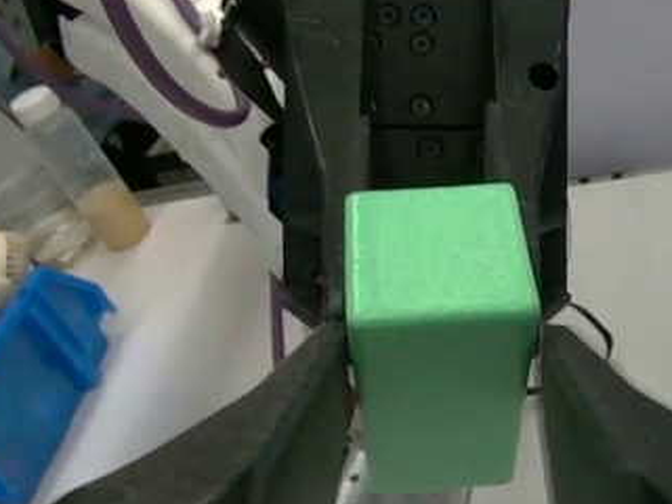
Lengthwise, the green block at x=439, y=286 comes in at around 2.1 inches.
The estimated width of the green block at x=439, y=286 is 1.2 inches.
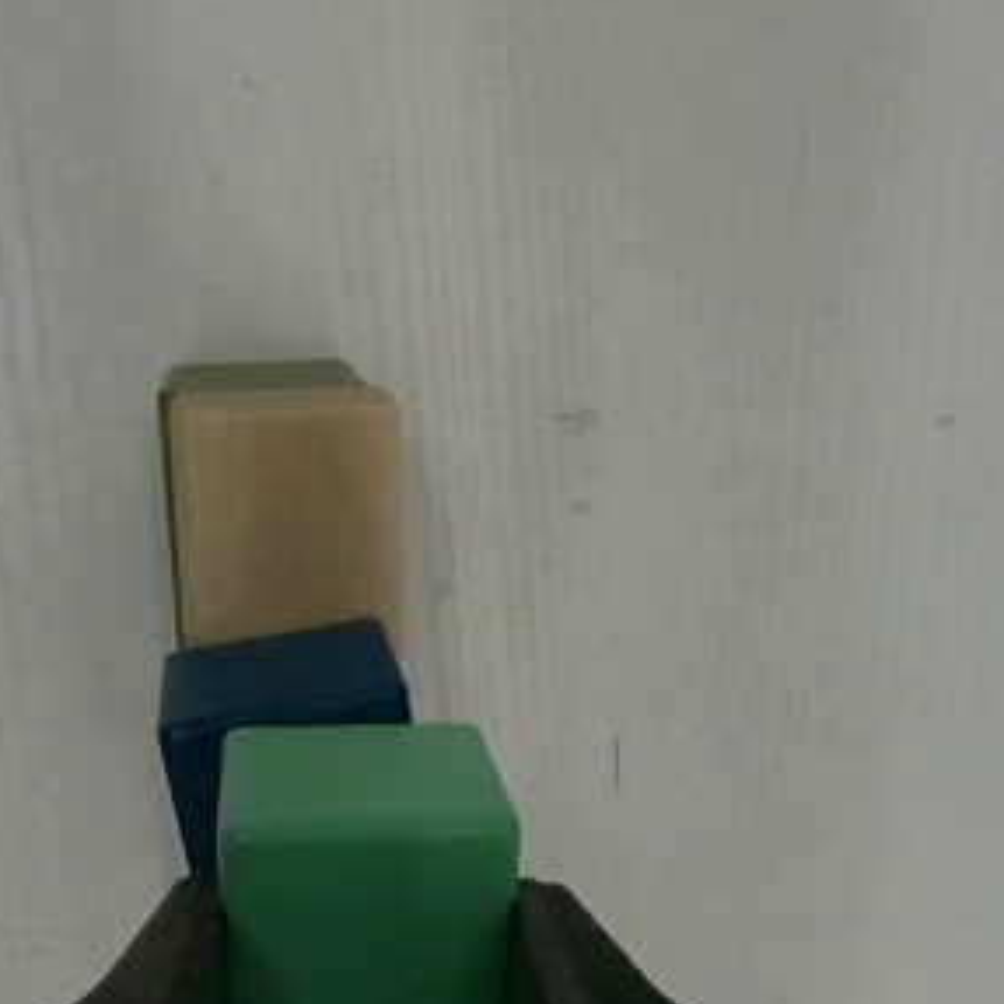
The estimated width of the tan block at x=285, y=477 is 1.2 inches.
